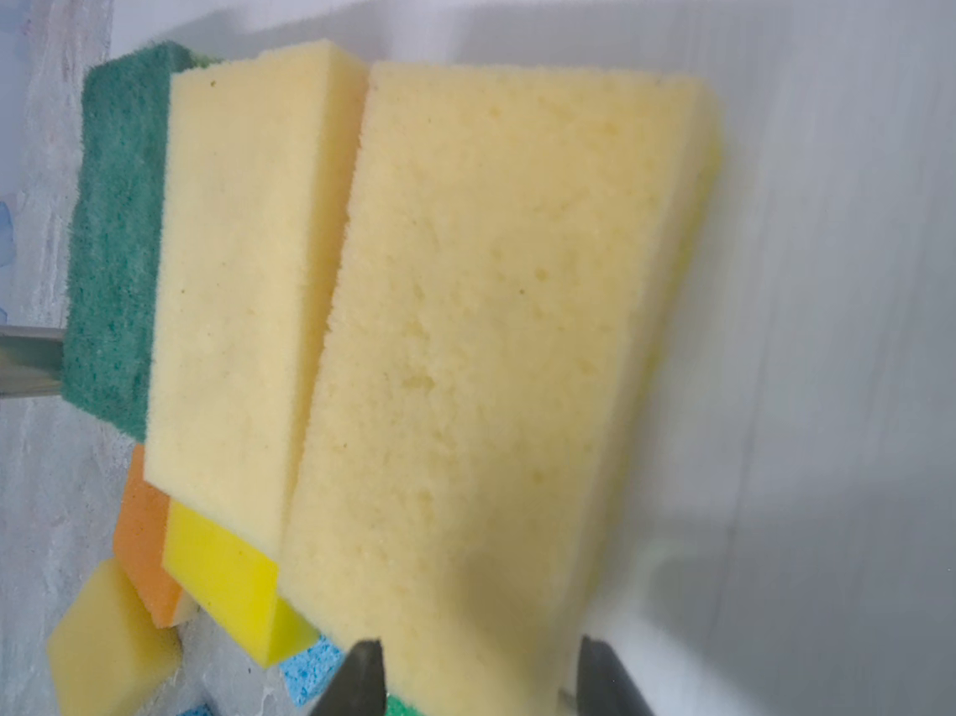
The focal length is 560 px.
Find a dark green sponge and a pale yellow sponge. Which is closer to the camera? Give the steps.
Dark green sponge: at (116, 222), depth ≈ 18.8 cm
Pale yellow sponge: at (531, 180), depth ≈ 9.8 cm
Depths: 9.8 < 18.8
Answer: pale yellow sponge
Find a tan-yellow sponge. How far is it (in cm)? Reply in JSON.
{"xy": [111, 656], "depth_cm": 31.8}
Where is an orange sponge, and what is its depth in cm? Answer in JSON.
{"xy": [144, 506], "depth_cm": 30.8}
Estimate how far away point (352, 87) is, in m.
0.132
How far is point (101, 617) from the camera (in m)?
0.324
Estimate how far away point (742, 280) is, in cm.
9.7
